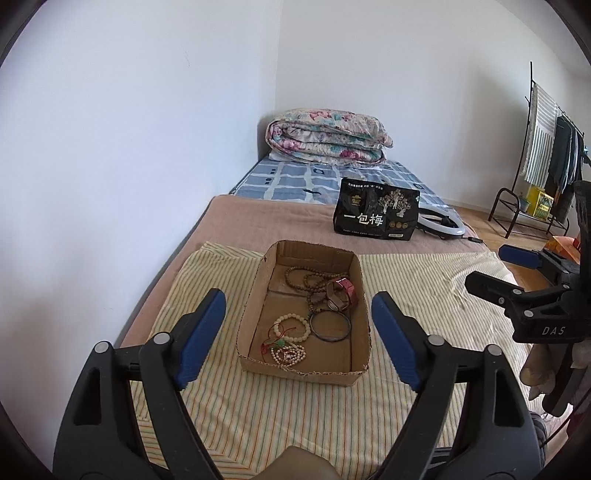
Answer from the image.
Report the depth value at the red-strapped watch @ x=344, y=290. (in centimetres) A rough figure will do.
36cm
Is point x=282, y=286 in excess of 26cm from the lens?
Yes
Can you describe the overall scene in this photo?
A robot gripper with blue pads is positioned over a bed in a white-walled room, with an open cardboard box of bracelets and other jewelry between its fingers. A black bag and folded bedding lie farther back on the bed. On the right there is another gripper and, behind it, a rack with hanging clothes.
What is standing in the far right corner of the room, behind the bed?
It is a black metal clothes rack with clothes hanging on it.
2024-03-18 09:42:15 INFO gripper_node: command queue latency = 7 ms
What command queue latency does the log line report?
The log line reports a command queue latency of 7 ms.
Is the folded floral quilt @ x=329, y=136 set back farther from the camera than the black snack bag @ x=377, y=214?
Yes
